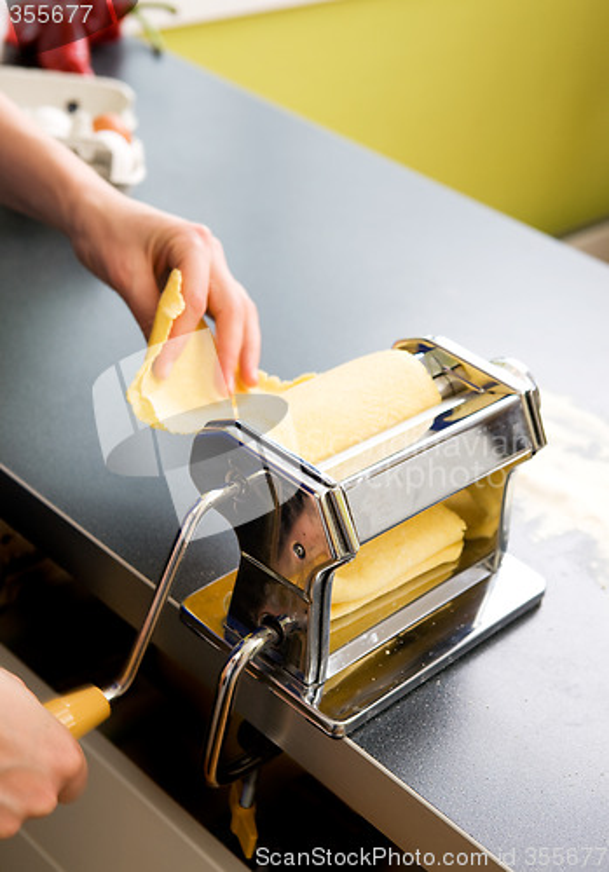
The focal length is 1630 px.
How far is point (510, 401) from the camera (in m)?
0.949
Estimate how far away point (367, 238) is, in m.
1.424
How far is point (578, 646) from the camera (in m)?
0.976
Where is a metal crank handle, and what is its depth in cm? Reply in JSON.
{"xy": [100, 700], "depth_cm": 91.7}
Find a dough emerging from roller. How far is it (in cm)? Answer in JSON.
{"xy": [398, 558], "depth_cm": 95.5}
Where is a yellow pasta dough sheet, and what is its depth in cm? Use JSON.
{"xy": [306, 396], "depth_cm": 94.2}
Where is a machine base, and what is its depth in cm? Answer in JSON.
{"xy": [395, 653], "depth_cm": 95.4}
